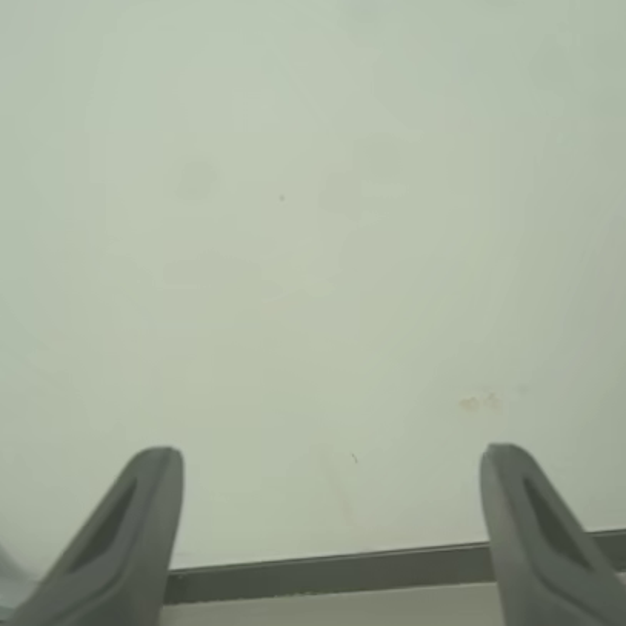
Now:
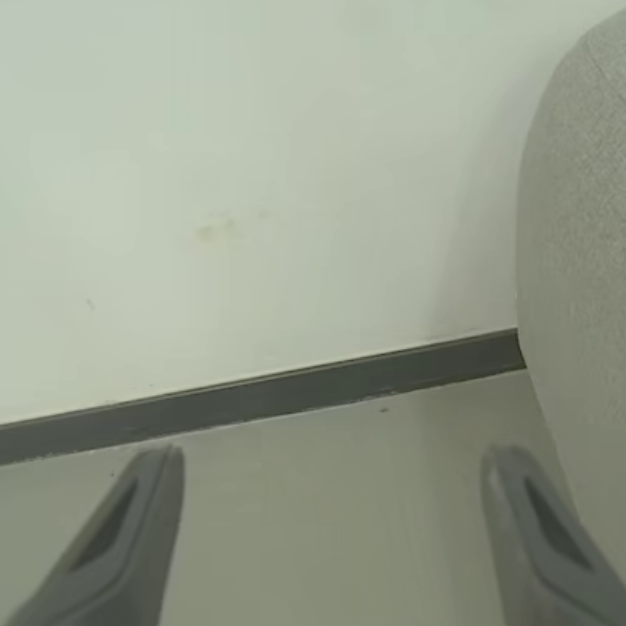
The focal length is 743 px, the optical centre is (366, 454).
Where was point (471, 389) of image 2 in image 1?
out of view
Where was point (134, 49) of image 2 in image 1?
[432, 261]
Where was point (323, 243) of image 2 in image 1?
[582, 424]
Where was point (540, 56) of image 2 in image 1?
out of view
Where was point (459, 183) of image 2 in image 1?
out of view
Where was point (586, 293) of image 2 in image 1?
out of view
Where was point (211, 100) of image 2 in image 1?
[493, 301]
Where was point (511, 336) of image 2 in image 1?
out of view
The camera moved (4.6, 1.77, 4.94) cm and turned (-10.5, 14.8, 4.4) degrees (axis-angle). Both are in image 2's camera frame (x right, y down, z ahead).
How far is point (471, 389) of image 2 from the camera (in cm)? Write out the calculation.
Same point in image 1: out of view, so can't triangulate
Estimated depth ≈ 69.2 cm
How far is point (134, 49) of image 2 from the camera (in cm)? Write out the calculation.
Same point in image 1: (432, 261)
Lens distortion: too large to triangulate
Estimated depth ≈ 48.9 cm
